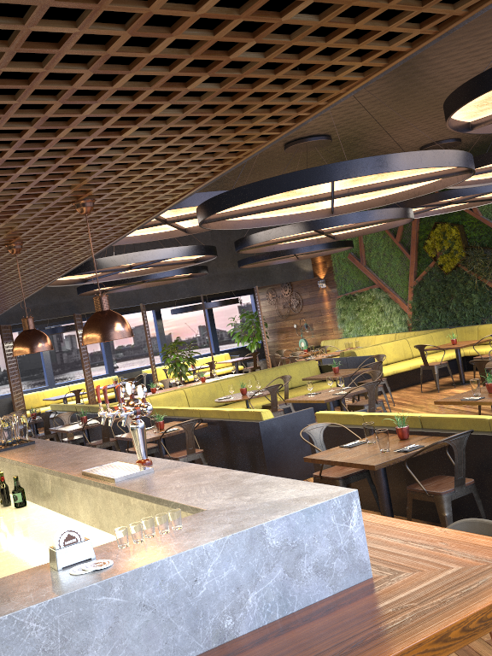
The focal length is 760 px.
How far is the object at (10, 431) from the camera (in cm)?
542.2
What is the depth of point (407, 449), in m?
5.997
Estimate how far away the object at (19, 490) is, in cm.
549.1
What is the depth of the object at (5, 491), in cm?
561.6
